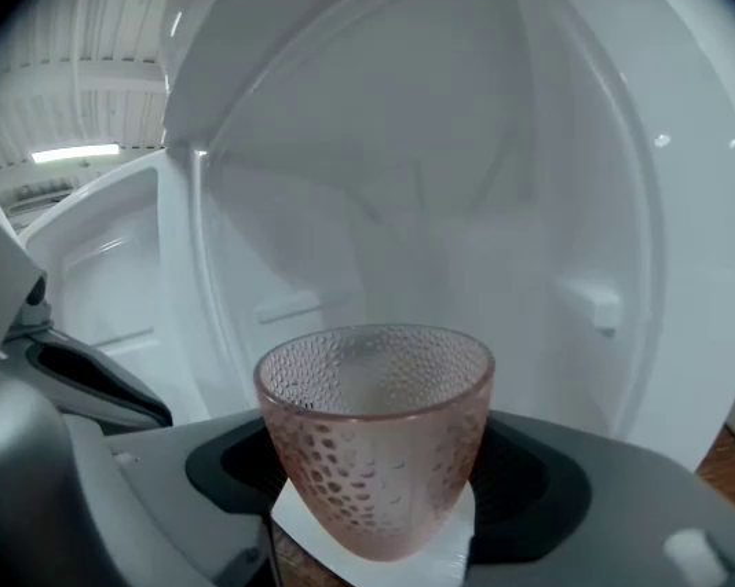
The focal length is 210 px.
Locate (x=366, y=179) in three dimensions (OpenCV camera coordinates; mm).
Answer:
(-2, -146, 248)

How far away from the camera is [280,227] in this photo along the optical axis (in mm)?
205

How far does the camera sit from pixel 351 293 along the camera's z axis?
280mm

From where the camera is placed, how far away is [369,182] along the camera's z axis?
0.25 meters

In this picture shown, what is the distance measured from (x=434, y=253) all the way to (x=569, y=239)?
0.14 meters

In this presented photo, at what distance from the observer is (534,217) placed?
0.15 metres

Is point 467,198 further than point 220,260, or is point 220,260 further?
point 467,198

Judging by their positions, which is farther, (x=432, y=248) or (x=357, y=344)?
(x=432, y=248)

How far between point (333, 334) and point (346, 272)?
0.619 feet

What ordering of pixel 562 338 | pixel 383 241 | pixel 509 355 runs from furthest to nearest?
pixel 383 241, pixel 509 355, pixel 562 338

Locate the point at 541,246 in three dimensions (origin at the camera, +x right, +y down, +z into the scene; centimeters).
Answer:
(16.0, -4.6, 15.4)

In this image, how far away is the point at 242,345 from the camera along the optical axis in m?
0.18

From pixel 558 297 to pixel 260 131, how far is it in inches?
11.80

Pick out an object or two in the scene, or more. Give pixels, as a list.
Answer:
- glass cup [375,430]

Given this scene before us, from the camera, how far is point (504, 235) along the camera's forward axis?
175 mm

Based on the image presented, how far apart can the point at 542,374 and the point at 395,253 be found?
0.22 m

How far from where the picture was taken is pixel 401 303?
0.844ft

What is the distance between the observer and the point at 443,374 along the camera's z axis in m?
0.08
